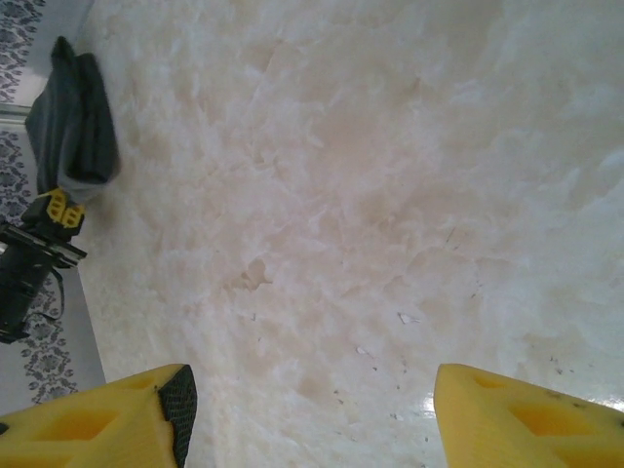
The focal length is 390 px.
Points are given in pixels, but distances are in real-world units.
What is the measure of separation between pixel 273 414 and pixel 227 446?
0.11m

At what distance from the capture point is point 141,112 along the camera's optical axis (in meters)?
0.47

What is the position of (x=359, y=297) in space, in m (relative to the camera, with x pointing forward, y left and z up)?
(0.292, -0.036, -0.045)

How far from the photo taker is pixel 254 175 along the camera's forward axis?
13.82 inches

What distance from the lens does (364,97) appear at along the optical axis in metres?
0.27

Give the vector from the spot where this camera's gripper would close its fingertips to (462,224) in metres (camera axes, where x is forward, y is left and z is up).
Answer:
(0.140, -0.091, 0.044)

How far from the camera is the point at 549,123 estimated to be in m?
0.20

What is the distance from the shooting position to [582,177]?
0.622 feet

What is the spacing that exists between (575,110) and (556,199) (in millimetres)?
44

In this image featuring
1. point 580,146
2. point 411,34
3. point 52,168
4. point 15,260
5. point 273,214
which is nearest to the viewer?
point 580,146

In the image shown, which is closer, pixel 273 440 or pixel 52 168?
pixel 273 440

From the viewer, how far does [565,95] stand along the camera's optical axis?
19.0 centimetres

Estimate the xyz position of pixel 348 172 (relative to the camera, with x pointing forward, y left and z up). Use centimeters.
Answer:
(28.2, -2.7, 4.9)

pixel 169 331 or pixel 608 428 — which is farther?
pixel 169 331

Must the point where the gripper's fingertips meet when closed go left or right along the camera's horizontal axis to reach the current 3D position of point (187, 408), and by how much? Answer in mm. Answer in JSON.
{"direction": "left", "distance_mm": 30}

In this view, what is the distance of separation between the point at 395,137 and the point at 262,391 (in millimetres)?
281

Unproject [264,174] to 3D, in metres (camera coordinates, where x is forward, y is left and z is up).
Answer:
(0.343, 0.042, 0.057)

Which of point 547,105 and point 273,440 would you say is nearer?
point 547,105

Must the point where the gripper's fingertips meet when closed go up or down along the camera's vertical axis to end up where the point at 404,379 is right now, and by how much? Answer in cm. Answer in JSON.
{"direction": "down", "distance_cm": 6.7}

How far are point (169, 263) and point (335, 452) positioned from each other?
0.29m

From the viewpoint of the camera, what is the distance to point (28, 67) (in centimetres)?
65.1

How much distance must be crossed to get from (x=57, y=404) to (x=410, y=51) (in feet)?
0.82

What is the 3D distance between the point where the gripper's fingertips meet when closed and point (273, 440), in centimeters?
34.3

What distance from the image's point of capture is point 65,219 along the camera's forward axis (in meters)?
0.52

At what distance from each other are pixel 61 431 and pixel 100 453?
1.8cm

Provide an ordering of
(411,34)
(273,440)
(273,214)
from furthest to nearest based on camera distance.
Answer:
(273,440), (273,214), (411,34)

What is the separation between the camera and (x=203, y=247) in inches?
16.69
